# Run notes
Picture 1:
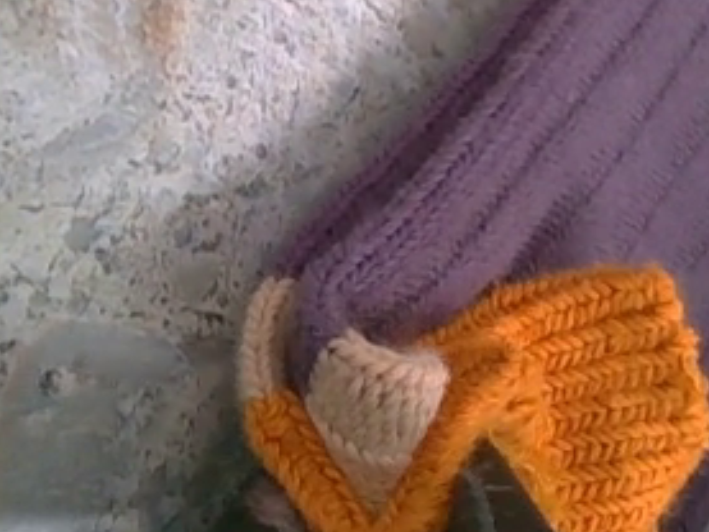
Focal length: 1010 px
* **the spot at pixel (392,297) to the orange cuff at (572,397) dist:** 0.022 m.
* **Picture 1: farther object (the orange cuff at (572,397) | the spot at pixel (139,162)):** The orange cuff at (572,397).
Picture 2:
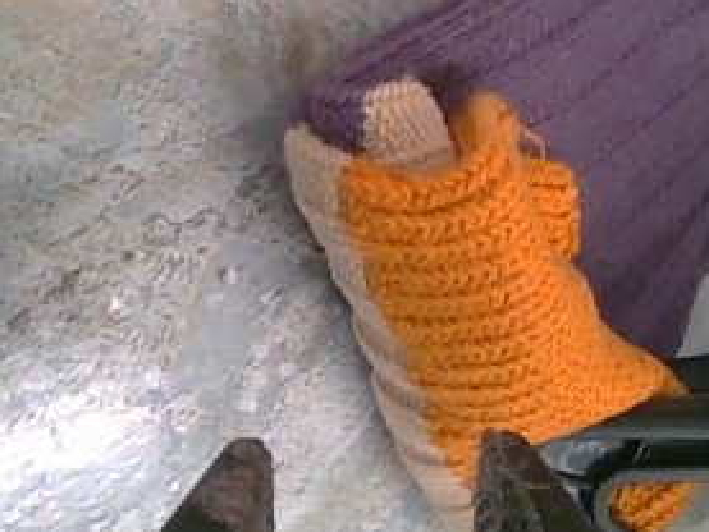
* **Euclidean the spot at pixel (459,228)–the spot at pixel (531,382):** 0.025 m.
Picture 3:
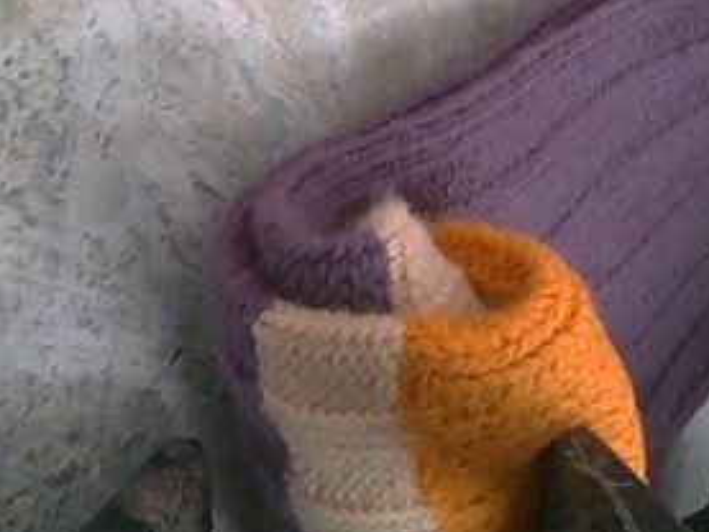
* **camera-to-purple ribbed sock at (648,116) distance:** 0.135 m.
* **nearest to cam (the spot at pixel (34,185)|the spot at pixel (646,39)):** The spot at pixel (34,185).
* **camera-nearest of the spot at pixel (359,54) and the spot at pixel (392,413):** The spot at pixel (392,413).
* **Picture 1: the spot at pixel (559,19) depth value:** 0.104 m.
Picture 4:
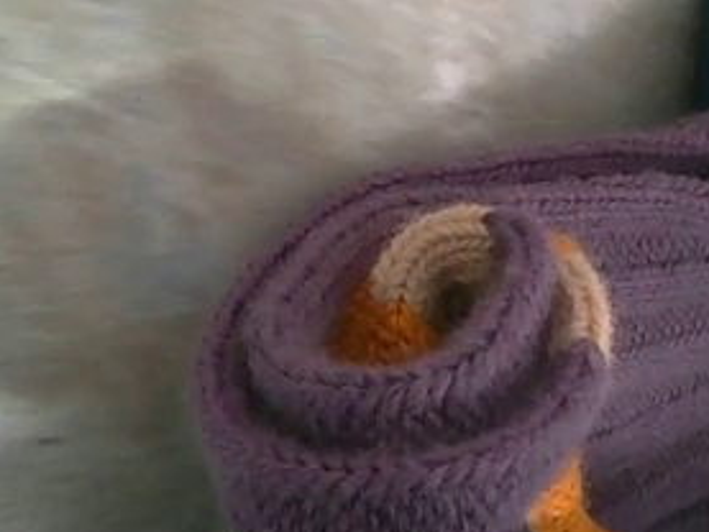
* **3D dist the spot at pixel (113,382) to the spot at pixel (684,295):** 0.063 m.
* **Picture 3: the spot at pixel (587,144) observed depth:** 0.127 m.
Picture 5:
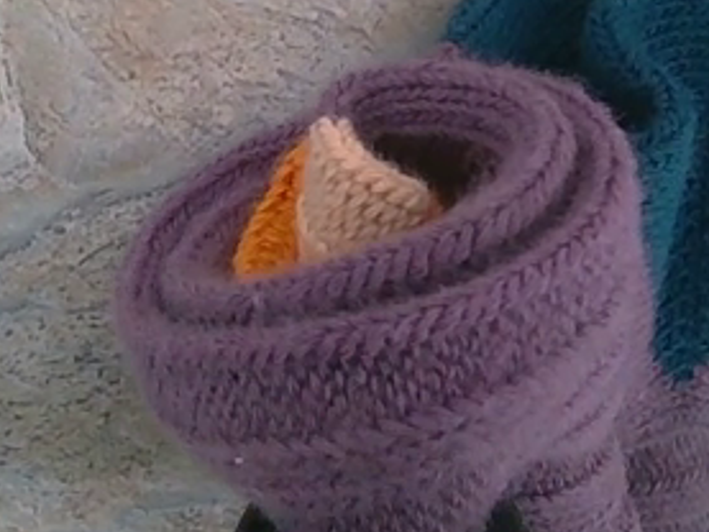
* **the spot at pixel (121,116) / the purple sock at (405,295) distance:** 0.037 m.
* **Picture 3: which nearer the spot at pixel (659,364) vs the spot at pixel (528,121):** The spot at pixel (528,121).
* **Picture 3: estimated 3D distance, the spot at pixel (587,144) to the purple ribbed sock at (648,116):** 0.014 m.
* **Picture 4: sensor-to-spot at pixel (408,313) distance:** 0.088 m.
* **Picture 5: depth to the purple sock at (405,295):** 0.070 m.
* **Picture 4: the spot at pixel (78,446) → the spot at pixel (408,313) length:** 0.031 m.
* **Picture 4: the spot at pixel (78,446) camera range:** 0.090 m.
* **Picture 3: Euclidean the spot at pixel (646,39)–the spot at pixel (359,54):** 0.045 m.
